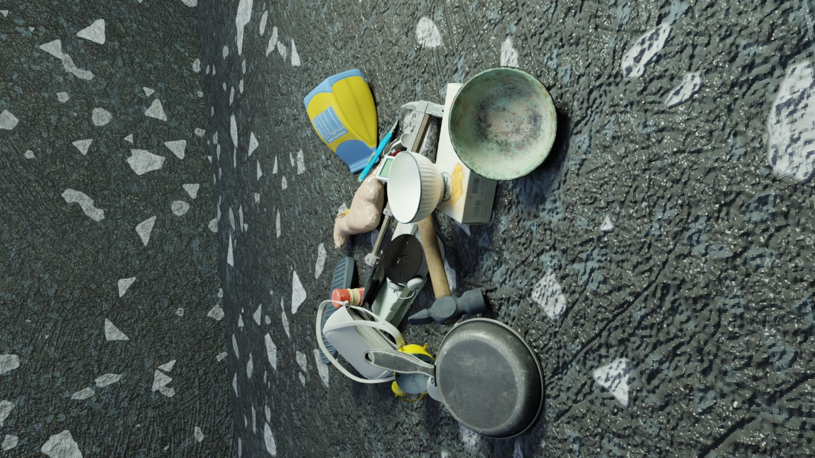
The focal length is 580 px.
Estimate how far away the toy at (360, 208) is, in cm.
133.4
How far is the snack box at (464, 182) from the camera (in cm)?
93.5
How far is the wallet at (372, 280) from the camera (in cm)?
123.7
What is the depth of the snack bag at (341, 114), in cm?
132.1
